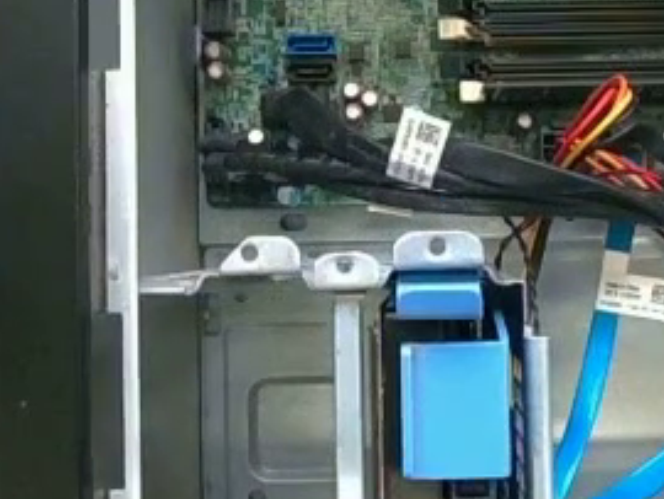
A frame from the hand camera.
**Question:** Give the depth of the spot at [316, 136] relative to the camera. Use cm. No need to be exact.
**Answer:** About 27cm.

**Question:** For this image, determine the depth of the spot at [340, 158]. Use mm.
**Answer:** Depth: 275mm.

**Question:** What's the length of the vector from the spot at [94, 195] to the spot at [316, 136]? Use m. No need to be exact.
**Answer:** Just about 0.10m.

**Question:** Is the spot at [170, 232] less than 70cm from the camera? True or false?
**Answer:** true

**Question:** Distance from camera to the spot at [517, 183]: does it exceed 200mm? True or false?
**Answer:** true

